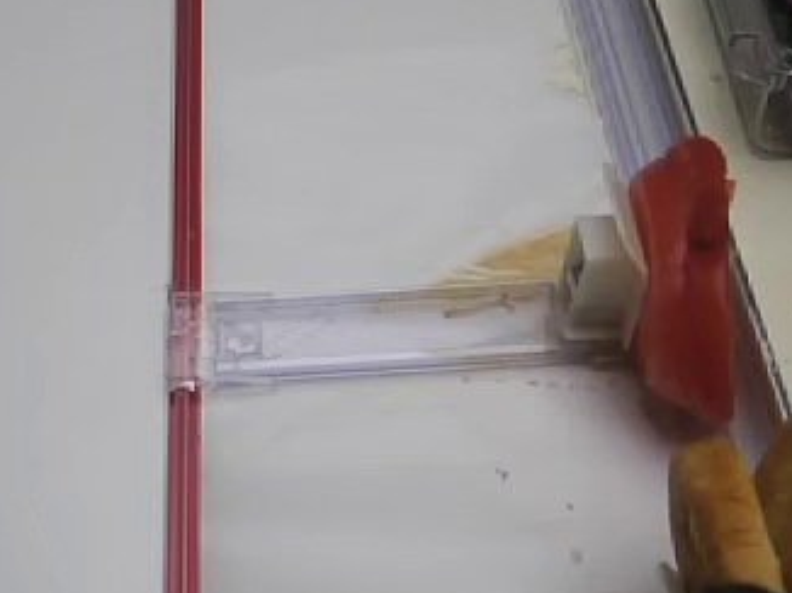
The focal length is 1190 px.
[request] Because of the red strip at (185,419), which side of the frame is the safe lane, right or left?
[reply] right
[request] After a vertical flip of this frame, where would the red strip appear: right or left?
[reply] left
